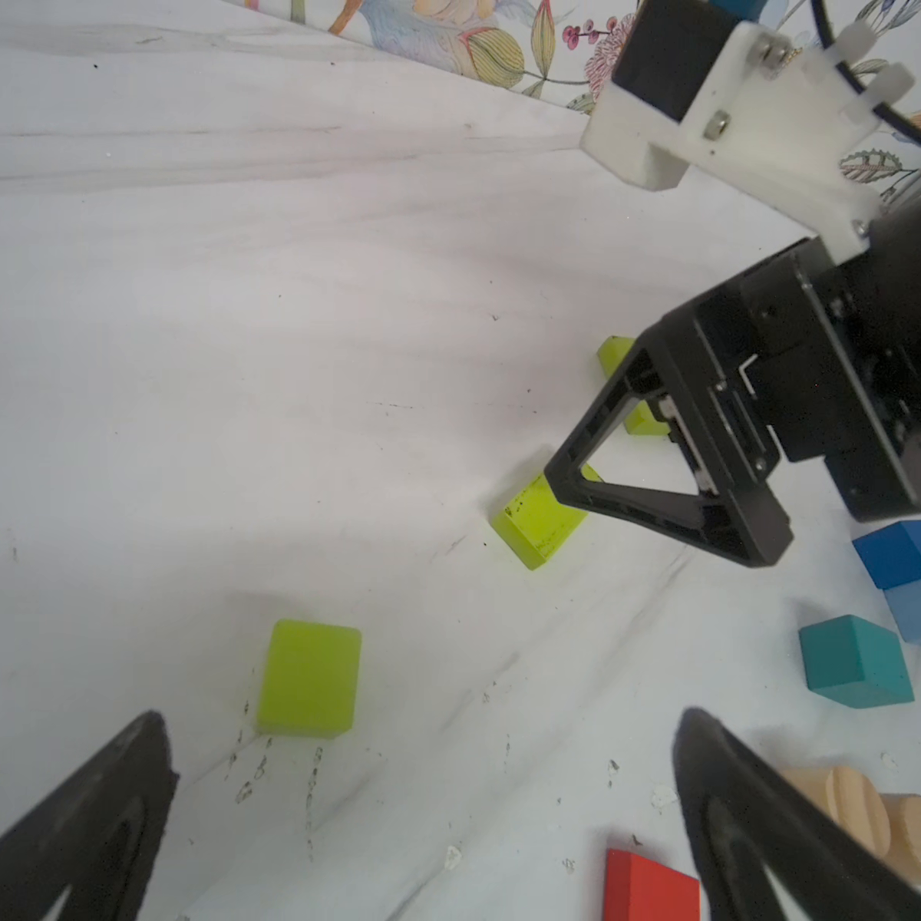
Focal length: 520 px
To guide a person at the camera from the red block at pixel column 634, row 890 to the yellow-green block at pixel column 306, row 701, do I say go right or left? left
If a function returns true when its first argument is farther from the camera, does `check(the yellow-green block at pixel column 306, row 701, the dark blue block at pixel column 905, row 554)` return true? no
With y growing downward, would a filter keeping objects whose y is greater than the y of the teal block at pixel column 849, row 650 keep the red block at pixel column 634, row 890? yes
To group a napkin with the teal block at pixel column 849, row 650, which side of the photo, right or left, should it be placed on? right
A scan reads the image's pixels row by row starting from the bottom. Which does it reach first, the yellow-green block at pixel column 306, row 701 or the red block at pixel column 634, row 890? the red block
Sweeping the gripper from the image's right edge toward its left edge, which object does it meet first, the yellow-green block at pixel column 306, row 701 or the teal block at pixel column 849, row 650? the teal block
